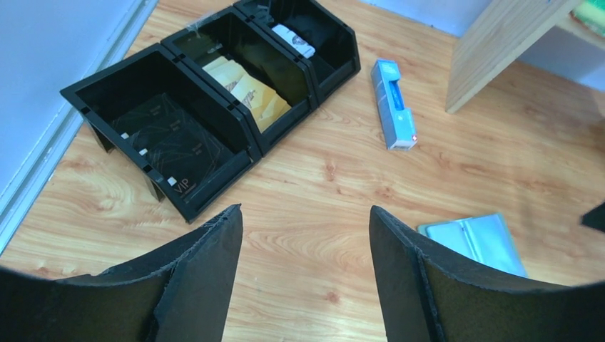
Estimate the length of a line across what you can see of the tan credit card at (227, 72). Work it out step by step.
True size ≈ 3.8 cm
Edges: (220, 65), (238, 82)
Size in pixels = √((238 − 220)² + (82 − 65)²) = 25 px
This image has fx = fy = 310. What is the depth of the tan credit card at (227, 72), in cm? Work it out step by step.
Depth = focal length × true size / size in pixels = 310 × 3.8 / 25 = 47.1 cm
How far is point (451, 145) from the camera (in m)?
0.532
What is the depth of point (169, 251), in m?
0.087
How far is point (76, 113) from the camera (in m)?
0.394
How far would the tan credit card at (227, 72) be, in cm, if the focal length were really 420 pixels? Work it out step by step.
Depth = focal length × true size / size in pixels = 420 × 3.8 / 25 = 63.8 cm
